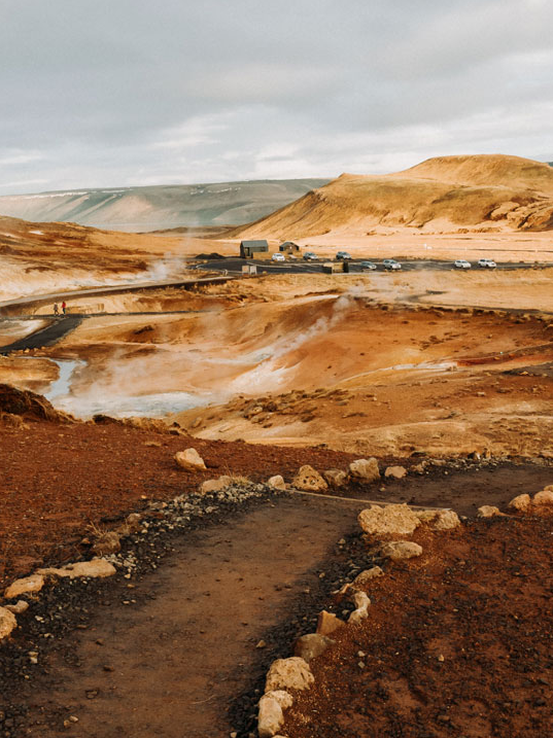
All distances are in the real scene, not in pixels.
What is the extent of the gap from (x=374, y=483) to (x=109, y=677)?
893 centimetres

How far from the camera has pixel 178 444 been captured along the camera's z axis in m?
18.2

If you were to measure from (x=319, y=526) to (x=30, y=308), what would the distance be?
203 ft

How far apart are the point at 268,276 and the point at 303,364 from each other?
40.4m

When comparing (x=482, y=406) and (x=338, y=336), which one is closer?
(x=482, y=406)

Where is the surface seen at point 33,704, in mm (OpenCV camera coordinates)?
(-2579, 3557, 7034)

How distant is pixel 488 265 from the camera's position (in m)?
74.5

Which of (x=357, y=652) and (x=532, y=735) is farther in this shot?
(x=357, y=652)

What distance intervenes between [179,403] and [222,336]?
17.0m

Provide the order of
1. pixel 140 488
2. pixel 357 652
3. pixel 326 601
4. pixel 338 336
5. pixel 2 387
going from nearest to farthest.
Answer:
pixel 357 652, pixel 326 601, pixel 140 488, pixel 2 387, pixel 338 336

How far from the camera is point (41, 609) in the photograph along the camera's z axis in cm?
880

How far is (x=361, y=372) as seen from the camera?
33.9m

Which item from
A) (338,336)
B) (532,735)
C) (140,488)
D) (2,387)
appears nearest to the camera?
(532,735)

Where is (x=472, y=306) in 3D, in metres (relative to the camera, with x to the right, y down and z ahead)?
(11.24, -3.39, 43.91)

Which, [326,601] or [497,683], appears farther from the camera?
[326,601]

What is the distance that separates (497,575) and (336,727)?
4.39 metres

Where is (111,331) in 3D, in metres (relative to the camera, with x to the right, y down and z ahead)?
(-12.85, -2.75, 56.07)

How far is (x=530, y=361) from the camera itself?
30.6 m

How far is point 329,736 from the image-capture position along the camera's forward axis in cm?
668

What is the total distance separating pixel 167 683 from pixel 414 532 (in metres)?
5.71

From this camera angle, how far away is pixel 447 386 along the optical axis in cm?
2638

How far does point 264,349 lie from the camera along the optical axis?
46097 millimetres

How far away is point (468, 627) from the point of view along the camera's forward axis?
29.0ft
